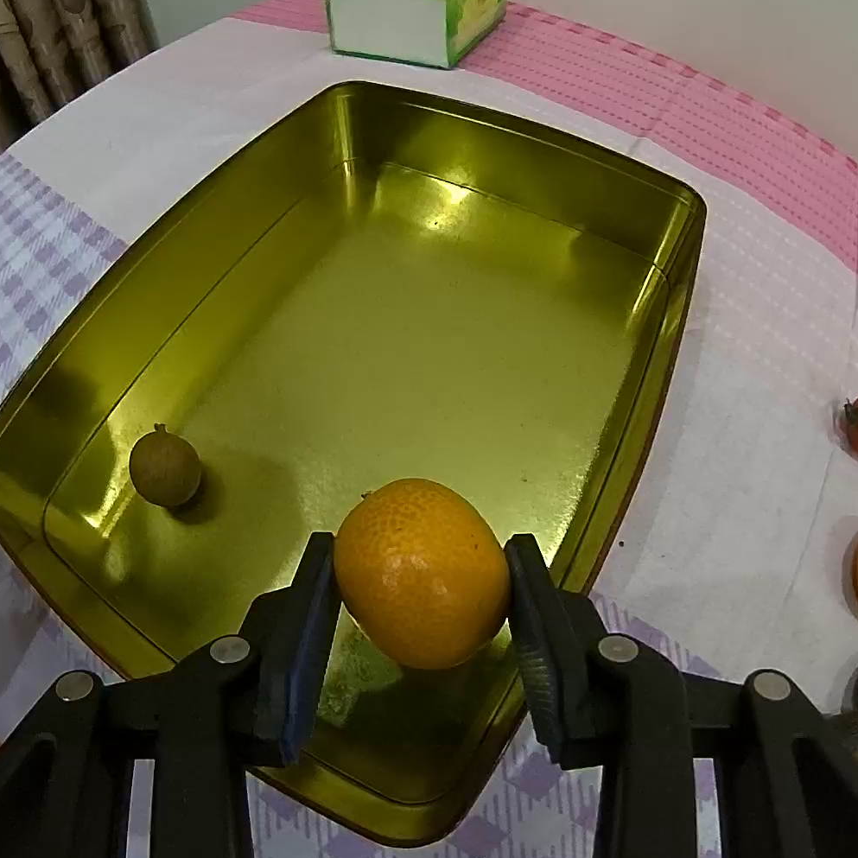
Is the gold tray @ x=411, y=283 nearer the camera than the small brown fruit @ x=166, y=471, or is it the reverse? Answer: the small brown fruit
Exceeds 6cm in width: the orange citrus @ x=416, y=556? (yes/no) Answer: no
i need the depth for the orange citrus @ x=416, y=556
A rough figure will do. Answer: 10cm
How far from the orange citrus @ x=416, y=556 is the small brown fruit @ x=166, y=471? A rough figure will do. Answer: 10cm
